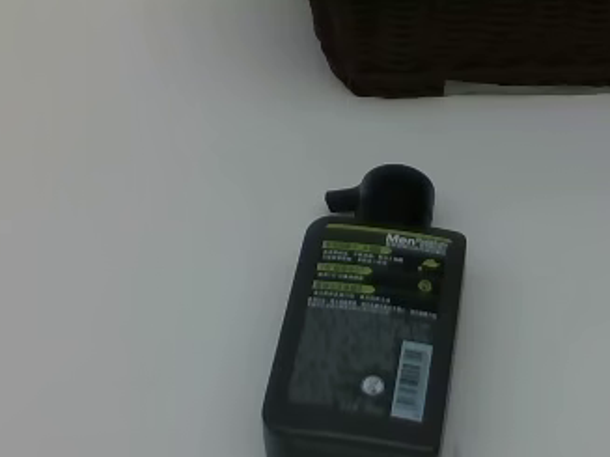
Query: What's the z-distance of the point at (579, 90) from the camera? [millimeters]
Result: Around 532 millimeters.
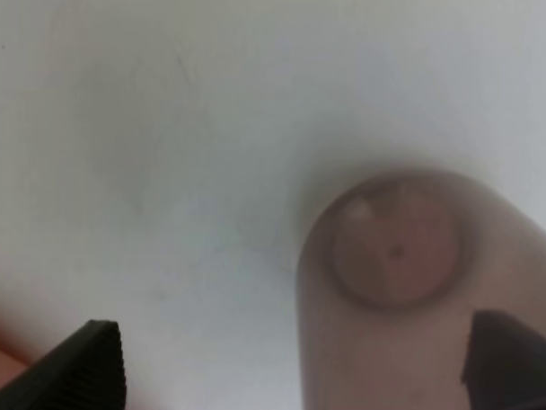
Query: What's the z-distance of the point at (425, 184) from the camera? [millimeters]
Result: Around 151 millimeters.
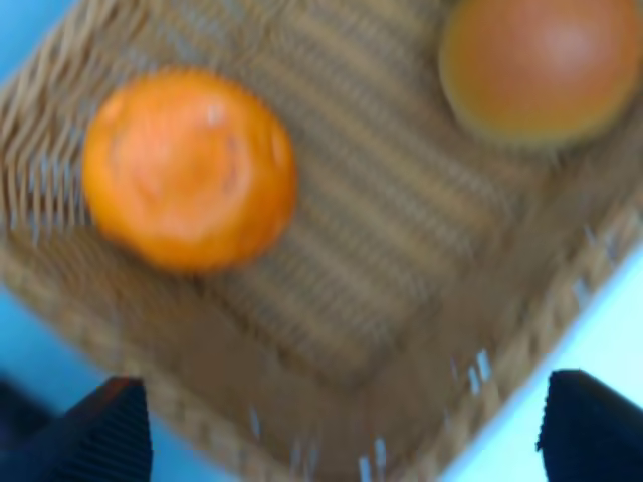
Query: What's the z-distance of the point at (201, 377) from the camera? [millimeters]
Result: Around 193 millimeters.
